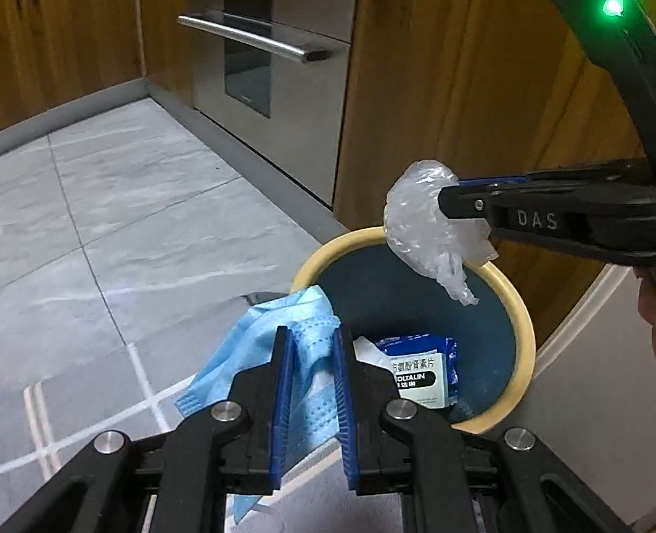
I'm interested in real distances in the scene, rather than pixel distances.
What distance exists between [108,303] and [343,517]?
58.9cm

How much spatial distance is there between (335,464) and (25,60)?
1.441 m

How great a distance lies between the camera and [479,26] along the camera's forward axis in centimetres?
33.1

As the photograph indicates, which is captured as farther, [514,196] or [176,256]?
[176,256]

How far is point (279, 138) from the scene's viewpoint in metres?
0.732

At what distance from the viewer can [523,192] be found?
123 mm

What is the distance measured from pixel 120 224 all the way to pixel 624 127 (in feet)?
3.065

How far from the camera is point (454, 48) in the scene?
1.213 feet

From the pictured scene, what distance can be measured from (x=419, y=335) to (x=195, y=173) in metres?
0.730

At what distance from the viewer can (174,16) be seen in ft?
2.739

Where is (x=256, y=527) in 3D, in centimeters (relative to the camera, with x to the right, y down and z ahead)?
(-5.3, 20.6, 24.3)

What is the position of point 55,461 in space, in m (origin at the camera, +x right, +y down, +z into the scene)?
(-0.242, 0.182, 0.242)

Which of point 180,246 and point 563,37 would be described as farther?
point 180,246

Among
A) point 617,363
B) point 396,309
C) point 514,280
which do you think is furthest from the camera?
point 396,309

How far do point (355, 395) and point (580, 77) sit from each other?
0.377 meters

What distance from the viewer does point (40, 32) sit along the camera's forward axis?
0.807 metres

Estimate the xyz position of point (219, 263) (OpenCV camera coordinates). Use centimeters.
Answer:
(-21.7, -0.5, 73.7)

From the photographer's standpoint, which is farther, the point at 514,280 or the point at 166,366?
the point at 514,280

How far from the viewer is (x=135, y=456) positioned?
0.063m

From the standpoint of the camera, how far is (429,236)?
8.44 inches

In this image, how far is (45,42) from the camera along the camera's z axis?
845 mm

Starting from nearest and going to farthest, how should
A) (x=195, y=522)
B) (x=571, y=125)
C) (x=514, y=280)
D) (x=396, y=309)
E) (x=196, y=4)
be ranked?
(x=195, y=522)
(x=571, y=125)
(x=514, y=280)
(x=396, y=309)
(x=196, y=4)

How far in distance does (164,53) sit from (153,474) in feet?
4.149
